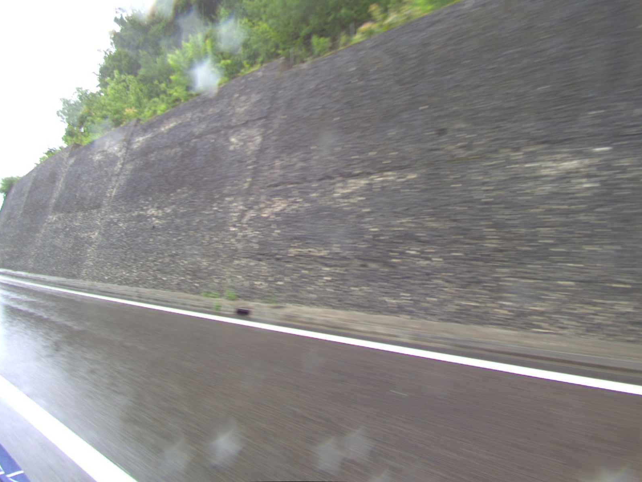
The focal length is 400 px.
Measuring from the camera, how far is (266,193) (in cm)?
1047

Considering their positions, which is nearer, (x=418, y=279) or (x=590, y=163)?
(x=590, y=163)

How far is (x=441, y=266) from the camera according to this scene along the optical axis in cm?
708

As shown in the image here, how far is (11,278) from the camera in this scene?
2222 centimetres

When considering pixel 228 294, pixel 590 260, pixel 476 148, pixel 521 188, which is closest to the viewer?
pixel 590 260

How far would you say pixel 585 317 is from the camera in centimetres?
568

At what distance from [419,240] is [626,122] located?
3.42 m

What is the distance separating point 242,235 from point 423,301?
5.33m

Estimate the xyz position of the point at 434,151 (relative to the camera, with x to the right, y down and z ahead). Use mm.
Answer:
(2164, -1661, 7766)

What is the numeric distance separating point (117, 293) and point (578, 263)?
12.7 metres

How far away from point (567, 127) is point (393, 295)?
149 inches

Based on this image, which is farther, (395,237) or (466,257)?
(395,237)

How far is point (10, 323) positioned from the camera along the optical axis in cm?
804

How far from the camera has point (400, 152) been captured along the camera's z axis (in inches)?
323

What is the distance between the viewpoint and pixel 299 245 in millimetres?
9216

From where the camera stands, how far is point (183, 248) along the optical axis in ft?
40.1

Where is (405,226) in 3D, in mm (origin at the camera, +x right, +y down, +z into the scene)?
(1597, -274, 7711)

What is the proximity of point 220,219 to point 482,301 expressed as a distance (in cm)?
747

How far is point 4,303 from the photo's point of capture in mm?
11138

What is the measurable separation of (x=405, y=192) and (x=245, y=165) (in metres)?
5.35

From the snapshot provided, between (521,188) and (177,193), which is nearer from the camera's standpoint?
(521,188)

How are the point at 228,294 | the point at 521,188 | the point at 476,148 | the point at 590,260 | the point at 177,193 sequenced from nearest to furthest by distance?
the point at 590,260 < the point at 521,188 < the point at 476,148 < the point at 228,294 < the point at 177,193

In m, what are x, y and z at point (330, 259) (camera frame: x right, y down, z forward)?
(0.18, 0.39, 8.56)
